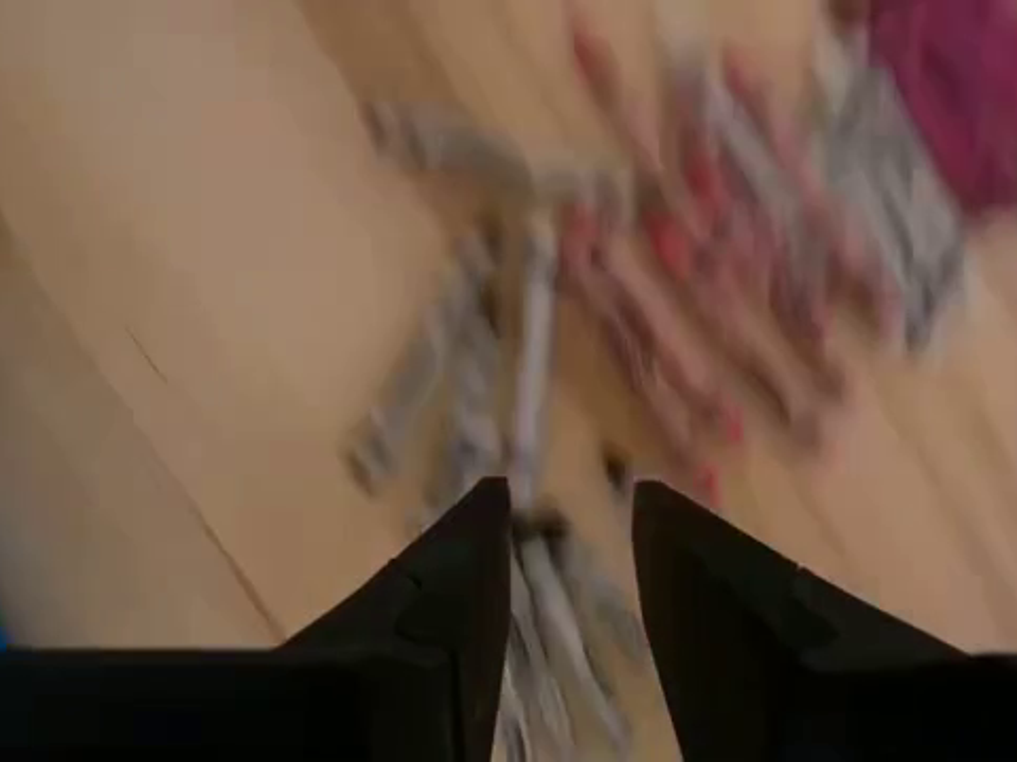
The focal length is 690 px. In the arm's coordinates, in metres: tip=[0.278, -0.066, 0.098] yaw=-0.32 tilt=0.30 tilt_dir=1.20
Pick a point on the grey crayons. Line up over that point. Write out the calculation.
Grey crayons: pixel (488, 403)
Spot straight below the gripper: (536, 422)
Offset right in the picture ~ -0.015 m
Offset up in the picture ~ 0.006 m
Picture right, in the arm's axes = (cos(yaw), sin(yaw)) = (cos(-0.32), sin(-0.32)) = (0.949, -0.315)
Picture up, in the arm's axes = (-sin(yaw), cos(yaw)) = (0.315, 0.949)
Move = offset right * picture right + offset up * picture up = -0.015 * (0.949, -0.315) + 0.006 * (0.315, 0.949) = (-0.012, 0.010) m
Goal = tip + move = (0.278, -0.066) + (-0.012, 0.010) = (0.266, -0.056) m
Length of the move = sqrt((-0.012)**2 + 0.010**2) = 0.016 m
Lined up before moving (within 0.02 m)? 0.016 < 0.02, so yes
